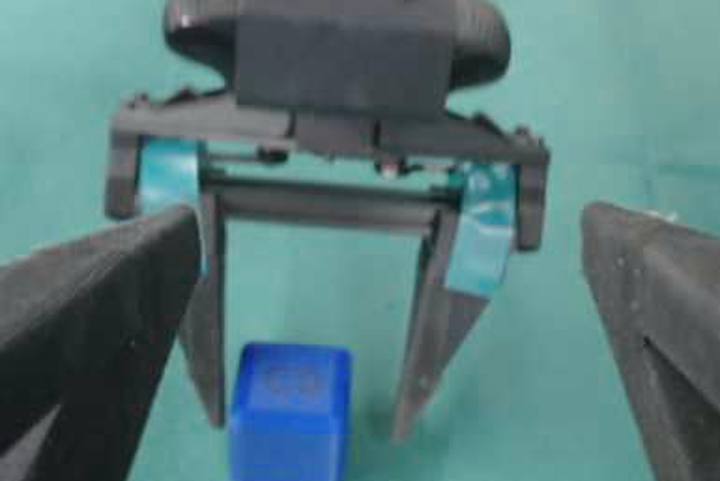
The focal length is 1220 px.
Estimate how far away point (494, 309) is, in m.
0.507
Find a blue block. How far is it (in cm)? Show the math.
Position in the image: (288, 425)
Opposite edges: (231, 415), (349, 421)
Apparent size = sqrt((349 - 231)**2 + (421 - 415)**2) = 118 px
Physical size ~ 3.8 cm
Depth = focal length * physical size / apparent size = 1220 * 3.8 / 118 = 39.3 cm
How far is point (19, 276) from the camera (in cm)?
11.8
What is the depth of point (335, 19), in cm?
31.6
